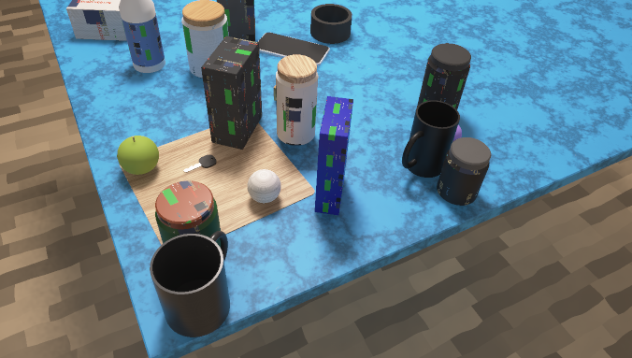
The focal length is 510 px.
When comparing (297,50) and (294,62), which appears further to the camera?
(297,50)

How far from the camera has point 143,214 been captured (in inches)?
31.34

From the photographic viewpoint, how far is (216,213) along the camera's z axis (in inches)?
26.97

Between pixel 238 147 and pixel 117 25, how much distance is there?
1.458ft

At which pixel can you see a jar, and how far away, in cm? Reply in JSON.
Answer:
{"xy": [296, 99], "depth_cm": 83.3}

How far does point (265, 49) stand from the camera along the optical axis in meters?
1.11

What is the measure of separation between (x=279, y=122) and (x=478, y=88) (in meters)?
0.44

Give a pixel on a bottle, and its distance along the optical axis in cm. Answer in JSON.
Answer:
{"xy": [140, 26], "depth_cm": 97.0}

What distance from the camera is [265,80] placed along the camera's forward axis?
3.425 feet

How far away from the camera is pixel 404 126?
37.96 inches

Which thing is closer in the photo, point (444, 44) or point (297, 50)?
point (444, 44)

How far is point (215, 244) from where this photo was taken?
2.085 ft

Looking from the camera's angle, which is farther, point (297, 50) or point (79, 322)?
point (79, 322)

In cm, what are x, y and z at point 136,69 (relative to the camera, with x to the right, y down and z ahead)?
(-36.6, -22.3, 104.7)

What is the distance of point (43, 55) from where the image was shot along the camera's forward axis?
2.50 metres

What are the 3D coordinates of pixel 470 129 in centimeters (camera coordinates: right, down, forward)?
(29.2, -9.4, 96.7)

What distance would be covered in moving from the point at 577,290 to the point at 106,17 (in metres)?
1.62

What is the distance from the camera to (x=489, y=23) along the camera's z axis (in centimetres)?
124.0

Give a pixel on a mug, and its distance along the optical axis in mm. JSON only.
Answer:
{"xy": [188, 273], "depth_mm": 700}

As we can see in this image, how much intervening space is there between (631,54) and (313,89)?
81.5 cm
